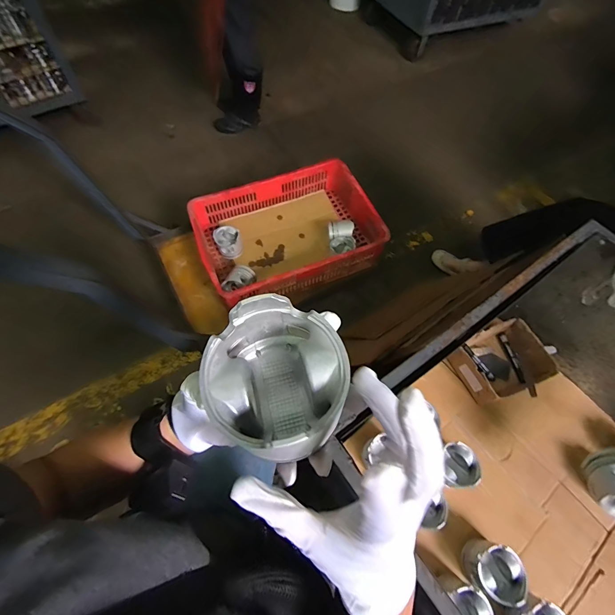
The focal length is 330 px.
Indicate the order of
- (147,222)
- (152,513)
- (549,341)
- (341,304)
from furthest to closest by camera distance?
(341,304) → (147,222) → (549,341) → (152,513)

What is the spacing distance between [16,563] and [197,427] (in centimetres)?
13.3

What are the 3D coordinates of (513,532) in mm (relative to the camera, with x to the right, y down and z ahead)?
(459, 503, 741)

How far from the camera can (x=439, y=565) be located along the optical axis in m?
0.716

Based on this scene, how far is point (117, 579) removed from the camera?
0.696 feet

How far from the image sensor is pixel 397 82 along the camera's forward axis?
2260 mm

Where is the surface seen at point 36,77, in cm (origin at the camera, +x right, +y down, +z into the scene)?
(-126.7, -107.4, 155.2)

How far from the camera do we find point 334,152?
6.577 feet

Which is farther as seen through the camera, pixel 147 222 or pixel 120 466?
pixel 147 222

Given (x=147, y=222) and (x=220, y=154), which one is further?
(x=220, y=154)

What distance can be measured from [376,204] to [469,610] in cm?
196.5

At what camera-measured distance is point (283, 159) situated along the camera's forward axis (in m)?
1.895

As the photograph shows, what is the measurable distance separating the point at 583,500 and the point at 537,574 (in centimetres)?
20.3

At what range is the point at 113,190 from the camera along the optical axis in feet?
5.675

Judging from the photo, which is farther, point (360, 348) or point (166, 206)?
point (166, 206)

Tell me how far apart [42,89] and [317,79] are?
1563 millimetres

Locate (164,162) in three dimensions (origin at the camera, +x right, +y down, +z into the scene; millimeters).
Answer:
(-789, -801, 1832)

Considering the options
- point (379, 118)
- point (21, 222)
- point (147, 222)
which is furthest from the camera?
point (379, 118)

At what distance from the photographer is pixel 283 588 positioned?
297mm

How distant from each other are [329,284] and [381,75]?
1.768m

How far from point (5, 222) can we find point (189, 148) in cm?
95.0

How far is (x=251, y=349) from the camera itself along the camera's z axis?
10.11 inches

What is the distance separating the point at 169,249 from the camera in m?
1.246
